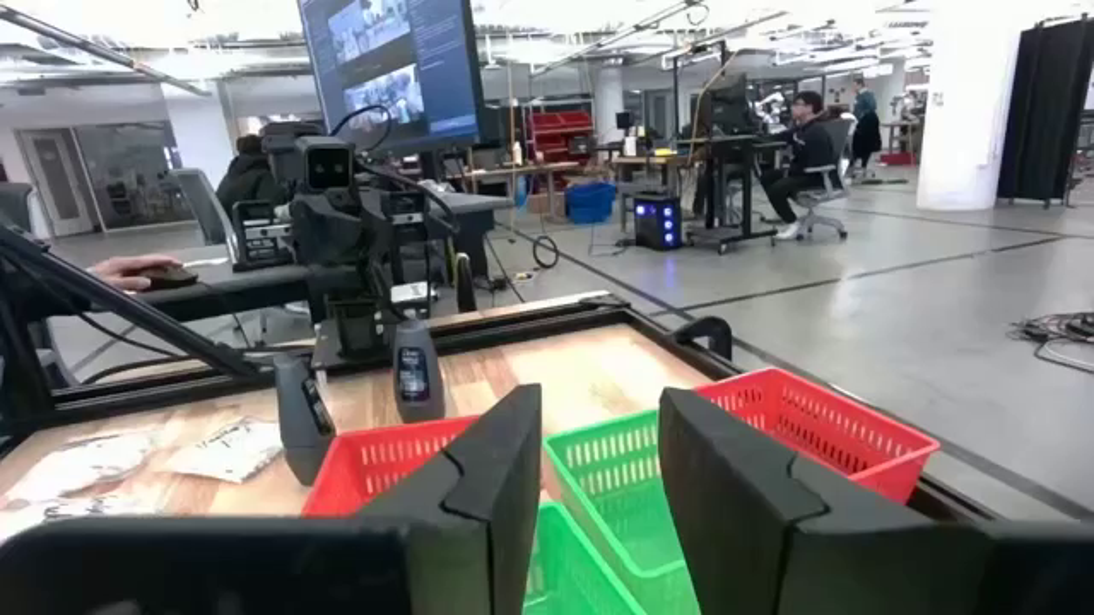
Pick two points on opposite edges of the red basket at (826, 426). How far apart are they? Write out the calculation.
Actual size: about 15.4 cm
Opposite edges: (724, 381), (919, 472)
Size in the image = sqrt((919 - 724)^2 + (472 - 381)^2) = 215 px
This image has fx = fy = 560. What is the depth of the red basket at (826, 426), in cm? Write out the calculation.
Distance = focal length * actual size / size in the image = 560 * 15.4 / 215 = 40.1 cm
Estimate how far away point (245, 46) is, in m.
5.054
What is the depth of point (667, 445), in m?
0.098
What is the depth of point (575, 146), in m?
5.608
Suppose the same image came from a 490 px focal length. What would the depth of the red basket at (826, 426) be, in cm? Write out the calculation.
Distance = focal length * actual size / size in the image = 490 * 15.4 / 215 = 35.1 cm
